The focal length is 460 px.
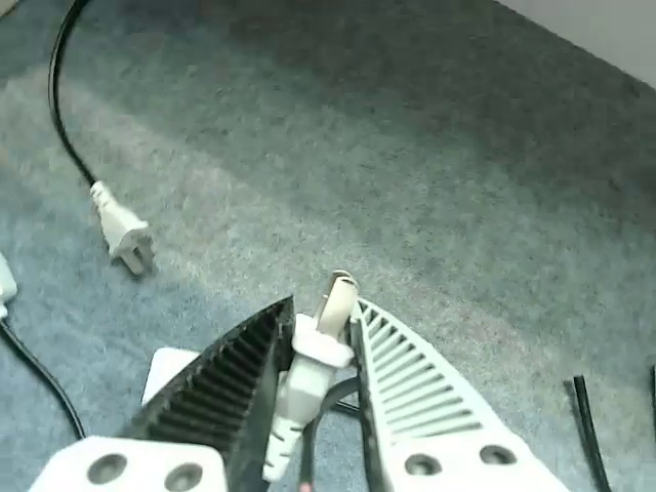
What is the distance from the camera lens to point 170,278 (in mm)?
254

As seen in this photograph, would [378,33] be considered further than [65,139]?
Yes

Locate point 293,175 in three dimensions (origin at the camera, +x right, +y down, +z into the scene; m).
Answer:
(-0.020, -0.041, 0.269)

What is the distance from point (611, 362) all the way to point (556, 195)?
3.95 inches

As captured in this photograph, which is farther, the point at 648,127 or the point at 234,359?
the point at 648,127

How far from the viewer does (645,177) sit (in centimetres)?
28.4

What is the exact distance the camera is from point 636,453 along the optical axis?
9.95 inches

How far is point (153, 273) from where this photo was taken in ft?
0.83

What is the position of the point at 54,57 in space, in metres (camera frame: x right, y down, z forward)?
(-0.160, -0.110, 0.271)

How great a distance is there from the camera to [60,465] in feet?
0.23

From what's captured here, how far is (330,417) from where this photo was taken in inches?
9.70

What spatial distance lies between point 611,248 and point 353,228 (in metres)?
0.15

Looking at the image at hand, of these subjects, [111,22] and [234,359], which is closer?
[234,359]

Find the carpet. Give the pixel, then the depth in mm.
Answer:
(461,154), 278 mm

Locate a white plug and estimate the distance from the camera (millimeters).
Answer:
(308, 354), 118 millimeters

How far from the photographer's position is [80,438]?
23.5 centimetres

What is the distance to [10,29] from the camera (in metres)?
0.27

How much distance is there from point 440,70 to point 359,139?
0.07m

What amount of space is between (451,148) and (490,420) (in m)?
0.22
